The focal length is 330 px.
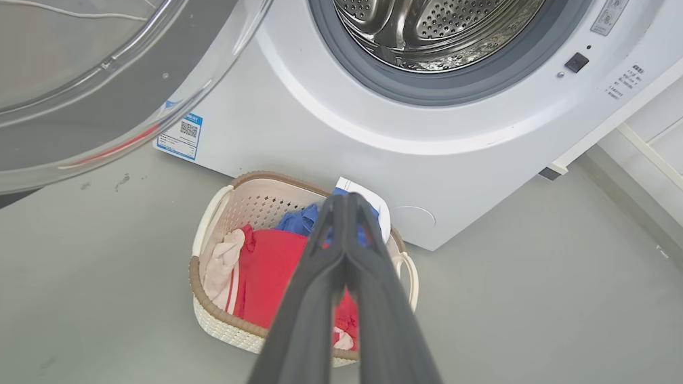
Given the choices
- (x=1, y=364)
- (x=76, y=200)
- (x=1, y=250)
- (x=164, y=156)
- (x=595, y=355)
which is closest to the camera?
(x=1, y=364)

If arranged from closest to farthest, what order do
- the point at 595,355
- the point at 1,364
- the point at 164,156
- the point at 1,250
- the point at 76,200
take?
the point at 1,364
the point at 1,250
the point at 76,200
the point at 164,156
the point at 595,355

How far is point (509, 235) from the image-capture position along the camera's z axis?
94.2 centimetres

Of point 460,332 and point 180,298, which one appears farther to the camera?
point 460,332

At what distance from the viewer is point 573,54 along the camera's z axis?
0.406 meters

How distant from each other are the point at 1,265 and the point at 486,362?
2.639 feet

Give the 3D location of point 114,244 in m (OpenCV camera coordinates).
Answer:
(-0.338, 0.078, 0.511)

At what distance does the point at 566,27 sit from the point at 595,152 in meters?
1.514

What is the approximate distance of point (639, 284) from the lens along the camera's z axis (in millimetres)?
1072

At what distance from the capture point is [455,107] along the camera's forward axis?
0.487 m

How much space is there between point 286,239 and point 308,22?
308mm

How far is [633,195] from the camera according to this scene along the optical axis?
1432 millimetres

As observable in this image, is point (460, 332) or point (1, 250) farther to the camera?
point (460, 332)

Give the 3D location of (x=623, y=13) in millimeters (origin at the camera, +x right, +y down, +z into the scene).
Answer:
(336, -214, 360)

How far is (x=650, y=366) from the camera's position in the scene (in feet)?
2.776

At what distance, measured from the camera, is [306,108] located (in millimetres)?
497

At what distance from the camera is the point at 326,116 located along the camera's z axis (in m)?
0.512

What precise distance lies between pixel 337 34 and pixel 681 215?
193.7cm

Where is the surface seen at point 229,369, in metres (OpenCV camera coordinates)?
(-0.157, 0.248, 0.478)

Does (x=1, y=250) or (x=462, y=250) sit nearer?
(x=1, y=250)

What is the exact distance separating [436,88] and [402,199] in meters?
0.224

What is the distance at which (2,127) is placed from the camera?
20.6 centimetres

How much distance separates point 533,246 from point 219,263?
879 mm
